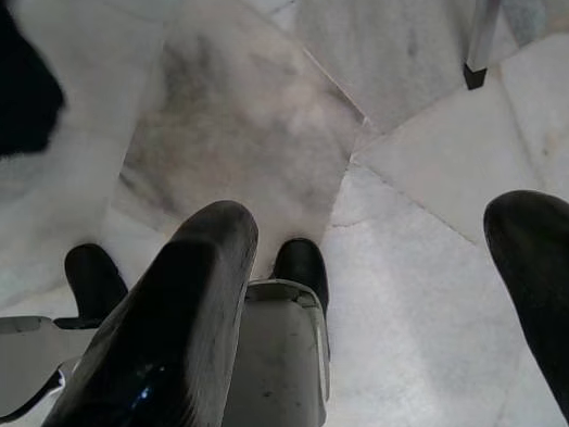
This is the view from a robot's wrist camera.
Operator: How far into the scene is the surface at (432, 393), counting from the camera?
Robot: Estimated at 63.1 centimetres.
Operator: depth of the surface at (324, 149)
Robot: Around 59.8 centimetres.
Operator: How far back from the lens is the surface at (443, 392)?
Robot: Close to 63.0 centimetres.
Operator: Need depth of the surface at (249, 68) from the camera.
Robot: Approximately 59.2 centimetres.
Operator: Measure the surface at (302, 130) to the surface at (333, 193), straight line.
Robot: It comes to 9.6 centimetres.
Operator: Can you tell how far the surface at (333, 193) is from the camera?
Robot: That's 60.3 centimetres.
Operator: The surface at (249, 68) is how far from the surface at (353, 266)?
Robot: Roughly 30.6 centimetres in a straight line.
